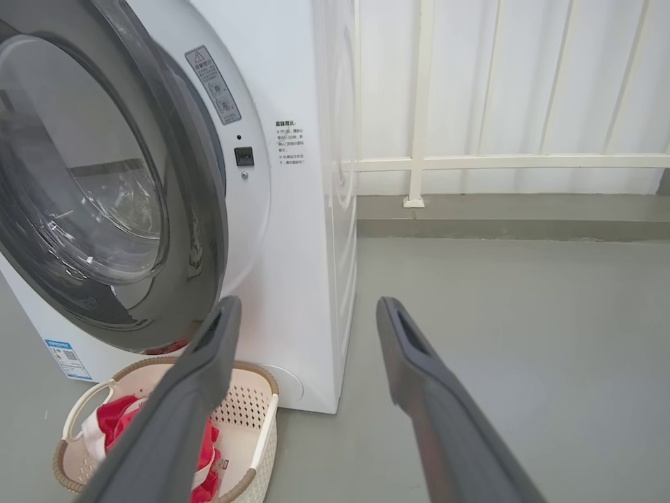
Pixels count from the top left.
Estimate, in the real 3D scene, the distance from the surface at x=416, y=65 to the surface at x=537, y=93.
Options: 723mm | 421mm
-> 421mm
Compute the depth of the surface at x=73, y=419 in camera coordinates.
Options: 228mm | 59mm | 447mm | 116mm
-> 447mm
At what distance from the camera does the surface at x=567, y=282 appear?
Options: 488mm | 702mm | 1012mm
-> 1012mm
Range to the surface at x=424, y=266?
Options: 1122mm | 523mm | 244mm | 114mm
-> 1122mm
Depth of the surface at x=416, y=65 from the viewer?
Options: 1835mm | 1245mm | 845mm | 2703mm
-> 1245mm
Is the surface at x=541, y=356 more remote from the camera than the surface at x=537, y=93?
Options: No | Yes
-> No
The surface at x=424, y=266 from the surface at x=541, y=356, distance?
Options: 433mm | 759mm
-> 433mm
